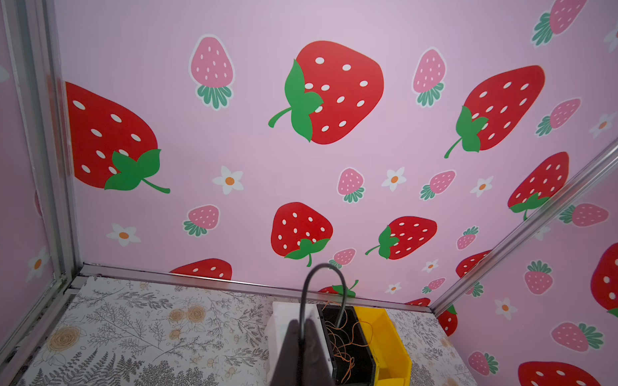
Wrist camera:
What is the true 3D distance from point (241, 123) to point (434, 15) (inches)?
about 14.8 in

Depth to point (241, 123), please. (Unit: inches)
about 16.5 in

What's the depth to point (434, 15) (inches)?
about 15.7 in

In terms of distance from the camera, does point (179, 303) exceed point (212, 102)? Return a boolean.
true

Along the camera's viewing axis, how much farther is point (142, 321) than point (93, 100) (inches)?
about 3.7 in

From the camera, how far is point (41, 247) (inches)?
about 15.5 in

